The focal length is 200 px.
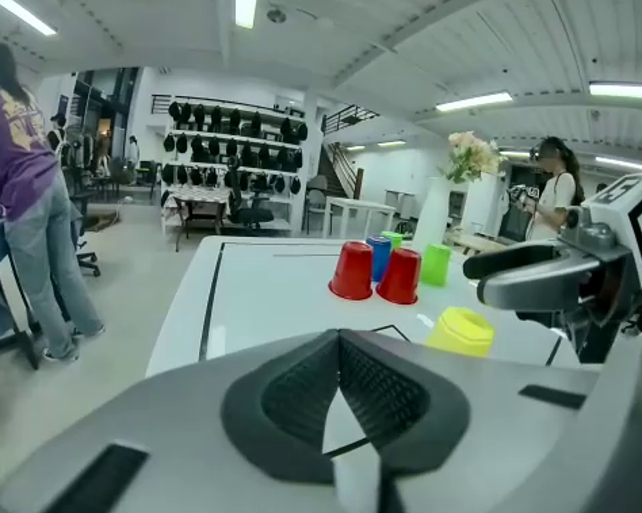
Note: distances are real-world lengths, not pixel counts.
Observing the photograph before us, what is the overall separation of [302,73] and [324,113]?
209.9 cm

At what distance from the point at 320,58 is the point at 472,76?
7.601 feet

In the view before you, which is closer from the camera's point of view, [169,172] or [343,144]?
[169,172]

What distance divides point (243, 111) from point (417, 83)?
2.835 m

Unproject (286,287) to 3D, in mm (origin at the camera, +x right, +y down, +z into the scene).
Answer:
(-54, 50, 322)

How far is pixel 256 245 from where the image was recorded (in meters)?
0.471

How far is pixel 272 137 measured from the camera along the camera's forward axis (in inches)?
108.30

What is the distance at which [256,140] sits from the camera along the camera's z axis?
2519 millimetres

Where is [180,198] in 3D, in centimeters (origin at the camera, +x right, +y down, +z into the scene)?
(-150.5, -58.2, 189.7)

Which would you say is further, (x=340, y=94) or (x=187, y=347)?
(x=340, y=94)

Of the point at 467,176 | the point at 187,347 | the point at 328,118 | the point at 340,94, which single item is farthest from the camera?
the point at 328,118

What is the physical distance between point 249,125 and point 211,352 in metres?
3.202

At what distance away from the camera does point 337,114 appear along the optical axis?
14.795 feet

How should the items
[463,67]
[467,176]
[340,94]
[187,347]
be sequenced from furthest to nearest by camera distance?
[340,94] > [463,67] > [467,176] > [187,347]

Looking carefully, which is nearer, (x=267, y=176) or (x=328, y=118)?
(x=267, y=176)

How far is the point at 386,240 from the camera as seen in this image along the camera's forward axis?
1.200ft

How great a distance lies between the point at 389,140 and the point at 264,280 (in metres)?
5.427

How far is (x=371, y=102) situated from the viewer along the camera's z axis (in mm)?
3275

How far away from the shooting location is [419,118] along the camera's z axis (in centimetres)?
350.8

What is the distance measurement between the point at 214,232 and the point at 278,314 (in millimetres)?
3135

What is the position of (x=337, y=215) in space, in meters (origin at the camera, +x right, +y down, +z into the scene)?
(0.377, -0.908, 4.480)

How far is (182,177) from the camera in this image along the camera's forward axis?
2.399 m

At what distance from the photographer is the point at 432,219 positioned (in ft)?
1.839
